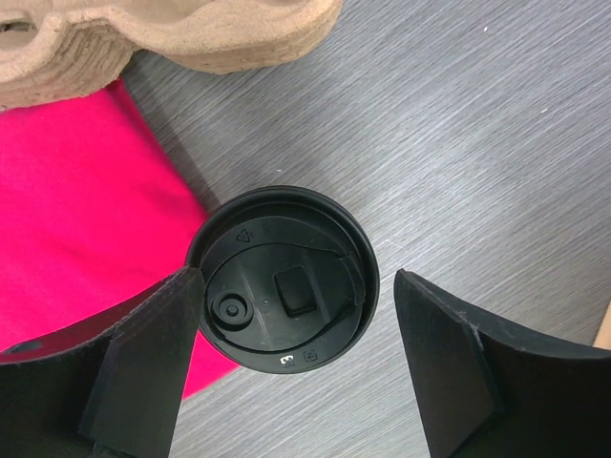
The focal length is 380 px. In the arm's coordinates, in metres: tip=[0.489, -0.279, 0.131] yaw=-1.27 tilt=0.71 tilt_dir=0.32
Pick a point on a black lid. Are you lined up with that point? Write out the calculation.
Black lid: pixel (282, 291)
Where the gripper would land, going straight down: (297, 276)
Offset right in the image ≈ -0.006 m
Offset up in the image ≈ -0.003 m
Image right, in the arm's axes = (cos(yaw), sin(yaw)) = (cos(-1.27), sin(-1.27)) = (0.296, -0.955)
Image up, in the arm's axes = (-sin(yaw), cos(yaw)) = (0.955, 0.296)
Move = offset right × image right + offset up × image up = -0.006 × (0.296, -0.955) + (-0.003) × (0.955, 0.296) = (-0.005, 0.005) m
New position = tip + move = (0.489, -0.279) + (-0.005, 0.005) = (0.484, -0.274) m
Distance to move = √((-0.005)² + 0.005²) = 0.007 m
Lined up (within 0.02 m)? 0.007 < 0.02, so yes
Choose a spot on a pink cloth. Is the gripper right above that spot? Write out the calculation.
Pink cloth: pixel (86, 210)
Where the gripper would land, going straight down: (297, 276)
Offset right in the image ≈ -0.134 m
Offset up in the image ≈ 0.017 m
Image right, in the arm's axes = (cos(yaw), sin(yaw)) = (cos(-1.27), sin(-1.27)) = (0.296, -0.955)
Image up, in the arm's axes = (-sin(yaw), cos(yaw)) = (0.955, 0.296)
Move = offset right × image right + offset up × image up = -0.134 × (0.296, -0.955) + 0.017 × (0.955, 0.296) = (-0.023, 0.133) m
New position = tip + move = (0.489, -0.279) + (-0.023, 0.133) = (0.466, -0.146) m
Distance to move = √((-0.023)² + 0.133²) = 0.135 m
Lined up (within 0.02 m)? 0.135 ≥ 0.02, so no
